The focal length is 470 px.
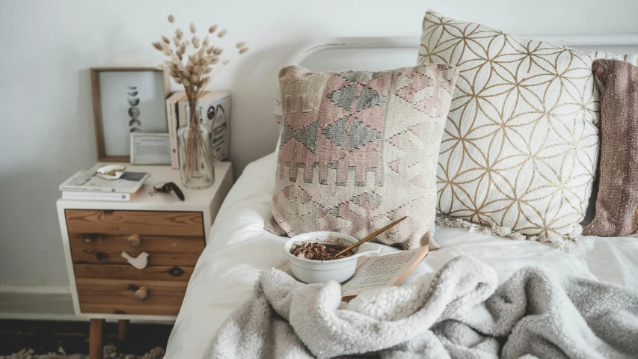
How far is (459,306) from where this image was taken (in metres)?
0.65

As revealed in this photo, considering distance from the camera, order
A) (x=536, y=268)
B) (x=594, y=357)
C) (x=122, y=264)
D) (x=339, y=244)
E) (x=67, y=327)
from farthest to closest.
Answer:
(x=67, y=327) → (x=122, y=264) → (x=339, y=244) → (x=536, y=268) → (x=594, y=357)

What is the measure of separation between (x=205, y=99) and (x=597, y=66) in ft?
3.54

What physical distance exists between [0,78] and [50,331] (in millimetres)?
921

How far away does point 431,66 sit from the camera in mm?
1022

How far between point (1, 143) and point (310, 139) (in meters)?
1.32

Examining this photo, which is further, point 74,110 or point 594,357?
point 74,110

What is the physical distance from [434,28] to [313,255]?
2.24 ft

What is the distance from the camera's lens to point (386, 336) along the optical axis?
1.95 feet

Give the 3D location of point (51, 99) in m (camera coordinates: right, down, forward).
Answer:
(-0.93, -0.28, 1.64)

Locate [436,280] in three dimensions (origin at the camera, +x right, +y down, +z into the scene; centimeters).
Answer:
(16, 14, 65)

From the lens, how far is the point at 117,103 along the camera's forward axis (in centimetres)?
164

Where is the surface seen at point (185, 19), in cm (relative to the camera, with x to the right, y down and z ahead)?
(-44, -52, 155)

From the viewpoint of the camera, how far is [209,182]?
1455 millimetres

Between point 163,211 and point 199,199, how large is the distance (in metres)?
0.10

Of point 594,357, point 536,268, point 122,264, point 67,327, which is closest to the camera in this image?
point 594,357

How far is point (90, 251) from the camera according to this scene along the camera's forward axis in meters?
1.40

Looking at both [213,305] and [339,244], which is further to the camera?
[339,244]

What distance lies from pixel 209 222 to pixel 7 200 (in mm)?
946

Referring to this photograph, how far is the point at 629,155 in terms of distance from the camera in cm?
106

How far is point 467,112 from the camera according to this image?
108 cm

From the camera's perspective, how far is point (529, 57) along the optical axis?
1106 millimetres
